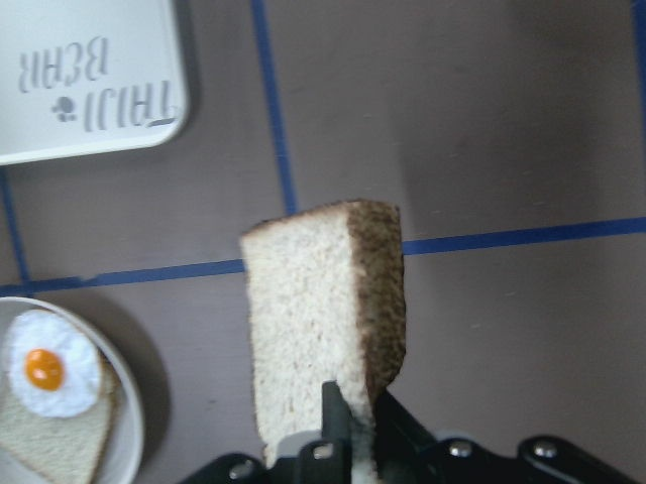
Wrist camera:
I'd like the distance from the camera to the spot at pixel (450, 144). A rough figure will do.
Roughly 307 mm from the viewpoint.

What depth does the camera see the spot at pixel (304, 174) at? A rough figure will do.
330 mm from the camera.

Depth reading at the spot at pixel (429, 120)? A rough figure will do.
Close to 307 mm.

Tell me how far into the scene the spot at pixel (364, 66) sits, measured from the camera. A rough figure will do.
Approximately 310 mm.

Please give distance of the spot at pixel (304, 174) from the spot at pixel (364, 66). A rough figure will do.
Close to 83 mm.

Estimate the extra distance from the camera to the spot at pixel (112, 201) compared with the spot at pixel (396, 249). A rough figure will do.
That's about 214 mm.

please estimate depth for the spot at pixel (366, 387)
A rough figure will do.
About 140 mm.

